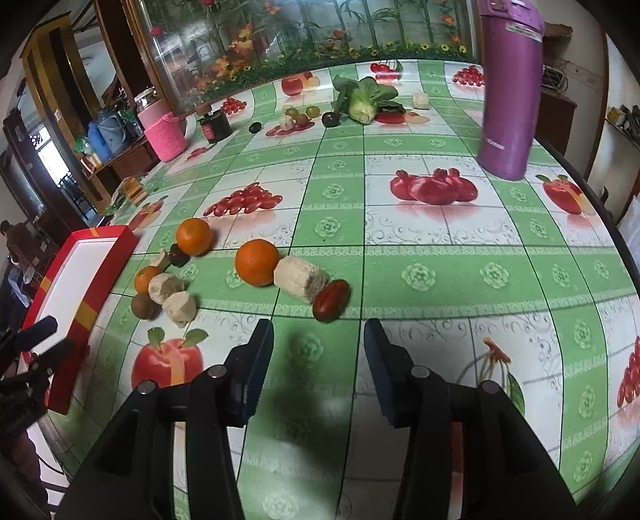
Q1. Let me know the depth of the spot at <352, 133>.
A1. 306 millimetres

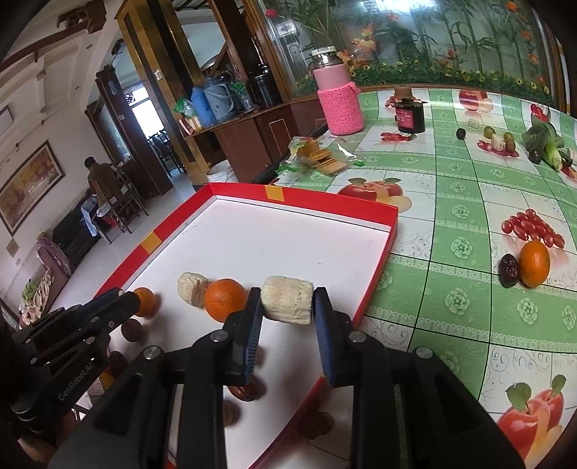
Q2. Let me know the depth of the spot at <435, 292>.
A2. 130 millimetres

